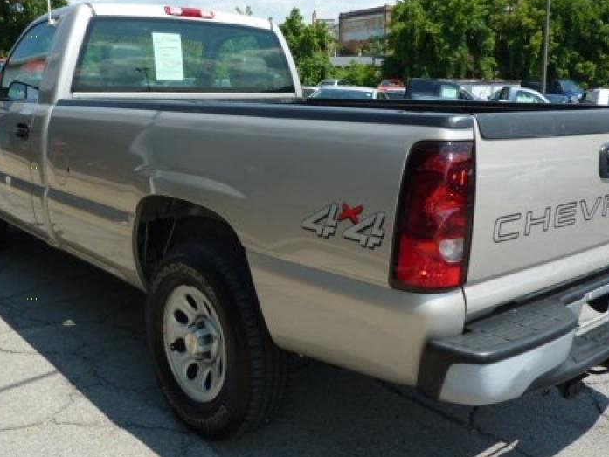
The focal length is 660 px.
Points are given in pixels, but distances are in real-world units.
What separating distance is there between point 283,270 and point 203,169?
59cm

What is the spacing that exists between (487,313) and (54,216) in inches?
104

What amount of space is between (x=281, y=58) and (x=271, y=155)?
258 centimetres

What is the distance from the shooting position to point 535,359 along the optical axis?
2.06 m

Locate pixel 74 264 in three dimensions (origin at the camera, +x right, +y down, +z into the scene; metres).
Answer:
(-1.86, 0.29, 5.31)

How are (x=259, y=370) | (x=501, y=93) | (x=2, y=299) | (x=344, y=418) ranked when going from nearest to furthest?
(x=259, y=370) < (x=344, y=418) < (x=2, y=299) < (x=501, y=93)

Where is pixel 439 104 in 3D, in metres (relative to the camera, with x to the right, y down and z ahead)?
(0.80, -0.73, 3.83)

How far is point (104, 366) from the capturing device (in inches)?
140

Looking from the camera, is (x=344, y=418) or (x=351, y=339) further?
(x=344, y=418)

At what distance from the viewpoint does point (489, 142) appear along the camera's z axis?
200 centimetres

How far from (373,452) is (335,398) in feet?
1.58

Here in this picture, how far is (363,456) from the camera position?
279cm

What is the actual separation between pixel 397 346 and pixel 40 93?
2813 mm

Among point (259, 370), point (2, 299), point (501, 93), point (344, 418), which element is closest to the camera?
point (259, 370)

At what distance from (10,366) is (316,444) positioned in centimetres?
174

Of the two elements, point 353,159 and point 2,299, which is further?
point 2,299

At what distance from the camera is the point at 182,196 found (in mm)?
2720

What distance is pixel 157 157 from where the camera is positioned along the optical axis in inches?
113

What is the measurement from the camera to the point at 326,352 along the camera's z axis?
229 centimetres

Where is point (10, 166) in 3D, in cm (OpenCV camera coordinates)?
(-192, -41, 425)

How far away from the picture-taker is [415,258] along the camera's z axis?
6.49ft

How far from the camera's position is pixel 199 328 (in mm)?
2816

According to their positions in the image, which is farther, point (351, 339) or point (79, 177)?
point (79, 177)
